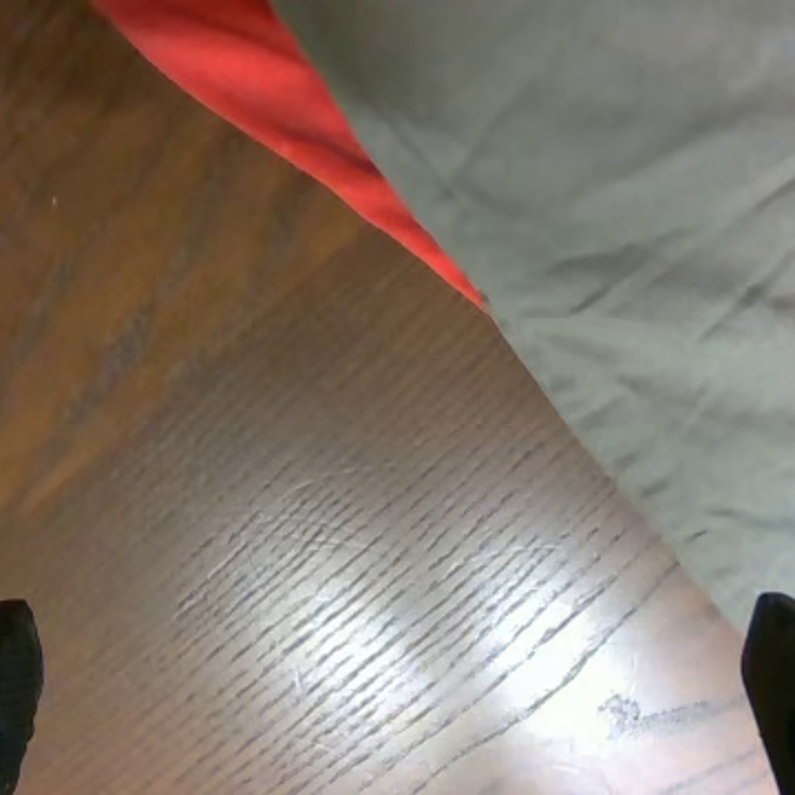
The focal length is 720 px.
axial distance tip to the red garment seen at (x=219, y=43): 13.1 centimeters.
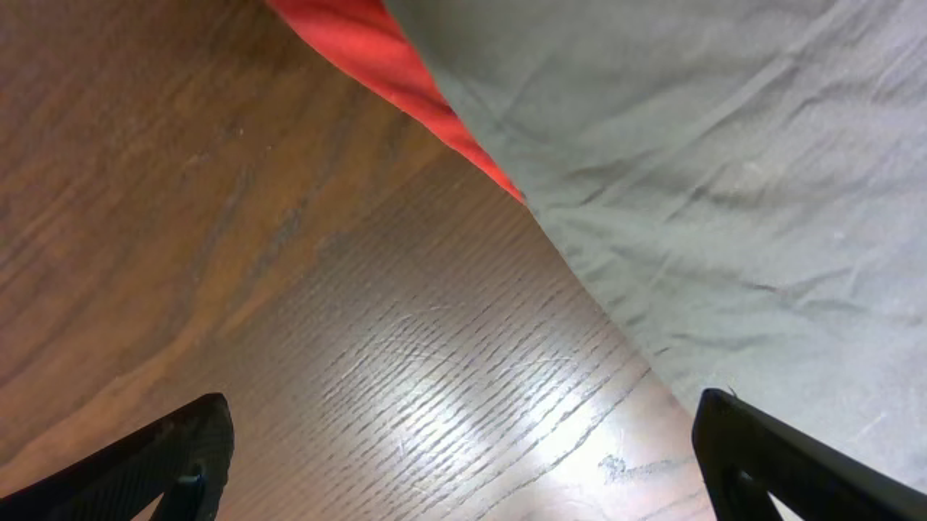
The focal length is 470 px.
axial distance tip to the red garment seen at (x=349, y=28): 13.1 centimeters.
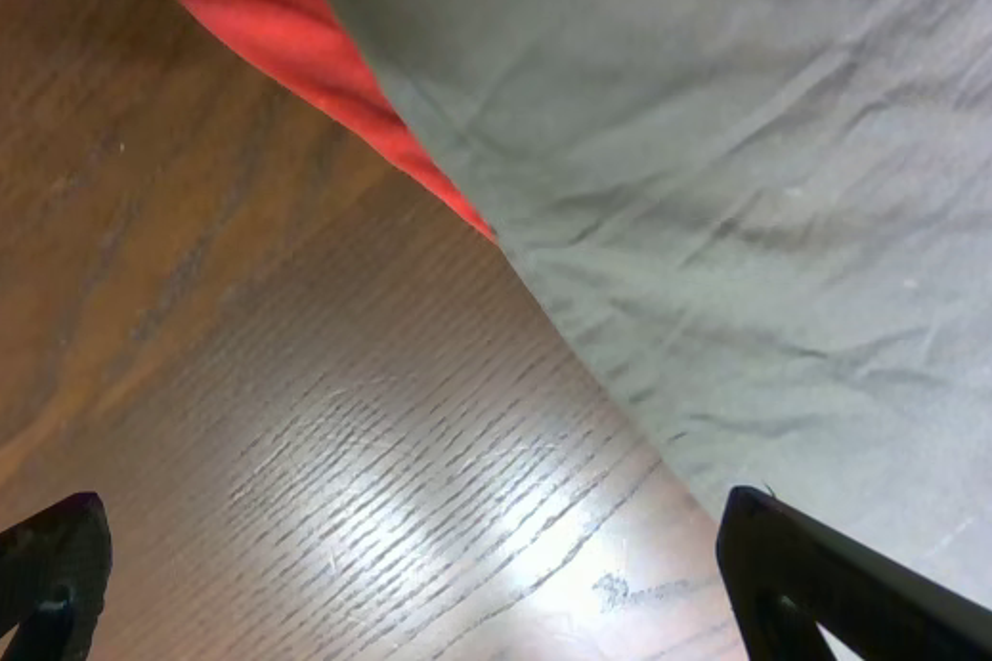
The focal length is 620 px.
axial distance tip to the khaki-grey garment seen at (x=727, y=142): 12.7 centimeters.
